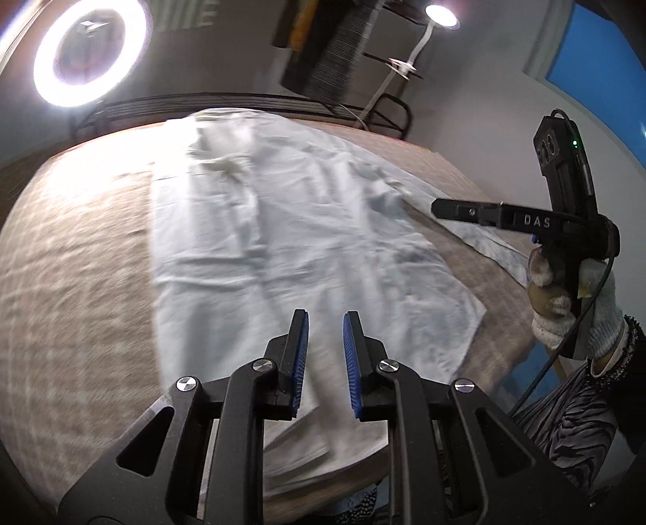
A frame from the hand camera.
Can you tell how far the point at [192, 314] is from the camera? Use a full sentence. The distance from the camera to the point at [192, 314] comes out to 17.9 cm.
What's the z-distance of the point at [465, 288] from the camera? Tell me briefly. The depth at the point at [465, 288] is 30.3 cm.
Looking at this photo, what's the depth of the point at [342, 275]? Use a full sentence. Measured from the camera, the point at [342, 275] is 26.2 cm away.
How far into the scene is the point at [196, 127], counting from the camera? Use a full sentence. Judging by eye, the point at [196, 127] is 35.2 cm from the camera.
